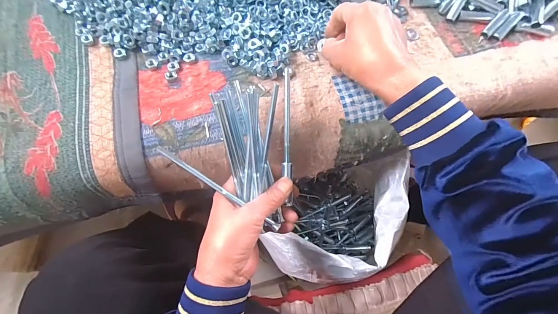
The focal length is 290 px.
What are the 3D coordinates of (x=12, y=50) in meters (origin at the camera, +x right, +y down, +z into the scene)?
(-0.325, -0.129, 0.327)

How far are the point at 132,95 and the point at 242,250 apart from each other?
217 mm

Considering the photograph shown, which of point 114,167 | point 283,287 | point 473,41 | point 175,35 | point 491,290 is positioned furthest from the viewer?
point 283,287

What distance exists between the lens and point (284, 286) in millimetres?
729

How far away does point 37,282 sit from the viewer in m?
0.28

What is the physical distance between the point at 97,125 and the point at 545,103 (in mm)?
576

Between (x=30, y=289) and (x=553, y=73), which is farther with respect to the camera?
(x=553, y=73)

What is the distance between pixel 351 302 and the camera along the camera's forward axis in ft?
1.52

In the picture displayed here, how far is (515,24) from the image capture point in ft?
1.25

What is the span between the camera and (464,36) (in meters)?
0.39

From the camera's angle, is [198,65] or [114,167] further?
[198,65]

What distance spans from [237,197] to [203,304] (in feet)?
0.32

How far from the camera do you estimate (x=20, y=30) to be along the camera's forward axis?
34.0 cm

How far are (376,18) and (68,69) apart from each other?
0.35m

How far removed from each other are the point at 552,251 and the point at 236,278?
24.3cm

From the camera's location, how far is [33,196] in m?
0.29

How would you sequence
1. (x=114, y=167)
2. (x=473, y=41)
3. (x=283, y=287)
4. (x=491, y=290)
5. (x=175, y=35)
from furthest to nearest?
(x=283, y=287)
(x=473, y=41)
(x=175, y=35)
(x=114, y=167)
(x=491, y=290)

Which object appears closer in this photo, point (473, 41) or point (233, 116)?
point (233, 116)

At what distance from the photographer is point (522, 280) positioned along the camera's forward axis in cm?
23.6

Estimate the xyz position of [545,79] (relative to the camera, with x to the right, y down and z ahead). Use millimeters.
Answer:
(326, -95, 373)

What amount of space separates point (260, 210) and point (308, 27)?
0.24m

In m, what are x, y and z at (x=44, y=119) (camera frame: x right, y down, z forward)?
(-0.257, -0.041, 0.298)

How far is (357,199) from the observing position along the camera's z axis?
0.61 meters
